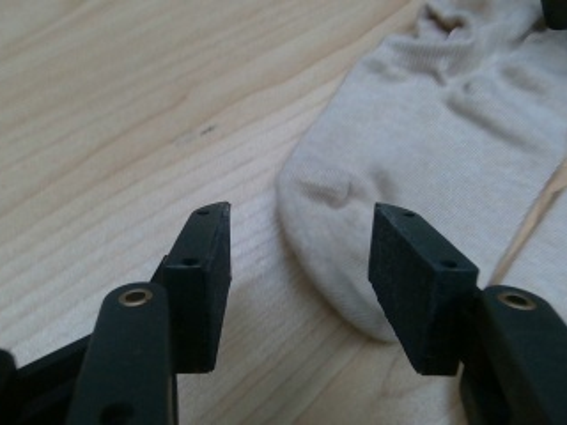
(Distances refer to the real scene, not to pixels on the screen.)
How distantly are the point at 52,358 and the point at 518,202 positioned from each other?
0.14m

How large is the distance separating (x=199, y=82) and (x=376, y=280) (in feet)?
0.37

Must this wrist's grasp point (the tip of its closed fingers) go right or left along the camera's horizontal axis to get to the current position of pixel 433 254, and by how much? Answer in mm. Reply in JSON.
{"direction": "right", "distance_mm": 25}

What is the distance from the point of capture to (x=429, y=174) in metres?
0.14

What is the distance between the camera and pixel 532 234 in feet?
0.43

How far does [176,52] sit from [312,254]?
11.4 cm

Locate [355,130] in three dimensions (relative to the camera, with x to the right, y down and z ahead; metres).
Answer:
(0.027, -0.032, 0.150)

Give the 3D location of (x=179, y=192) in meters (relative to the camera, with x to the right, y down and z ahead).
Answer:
(-0.037, -0.007, 0.134)

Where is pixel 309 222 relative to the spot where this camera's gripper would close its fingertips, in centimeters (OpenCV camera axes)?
(0.4, -0.5, 0.6)

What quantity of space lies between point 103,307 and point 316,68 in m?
0.14

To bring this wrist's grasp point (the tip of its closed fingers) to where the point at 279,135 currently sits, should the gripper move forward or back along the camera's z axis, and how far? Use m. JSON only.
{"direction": "forward", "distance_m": 0.035}

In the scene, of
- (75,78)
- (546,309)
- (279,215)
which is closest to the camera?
(546,309)

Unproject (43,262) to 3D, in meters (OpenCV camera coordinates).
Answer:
(-0.077, 0.016, 0.119)

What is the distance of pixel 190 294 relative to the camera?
0.234ft

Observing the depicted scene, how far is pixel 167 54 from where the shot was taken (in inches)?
6.69

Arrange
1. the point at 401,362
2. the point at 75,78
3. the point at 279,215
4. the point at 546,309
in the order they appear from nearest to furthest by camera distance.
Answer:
the point at 546,309 < the point at 401,362 < the point at 279,215 < the point at 75,78

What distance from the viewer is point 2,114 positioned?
0.15m

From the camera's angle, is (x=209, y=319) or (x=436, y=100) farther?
(x=436, y=100)

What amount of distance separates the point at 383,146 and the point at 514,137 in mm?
52

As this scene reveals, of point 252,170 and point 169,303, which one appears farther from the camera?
point 252,170

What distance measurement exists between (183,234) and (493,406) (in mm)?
64

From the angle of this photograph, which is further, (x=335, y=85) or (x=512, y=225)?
(x=335, y=85)

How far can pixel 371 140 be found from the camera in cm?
14.8

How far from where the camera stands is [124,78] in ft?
0.53

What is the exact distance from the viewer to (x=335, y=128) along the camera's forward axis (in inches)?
5.89

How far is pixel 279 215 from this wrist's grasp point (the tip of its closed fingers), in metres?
0.02

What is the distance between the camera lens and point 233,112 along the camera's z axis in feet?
0.50
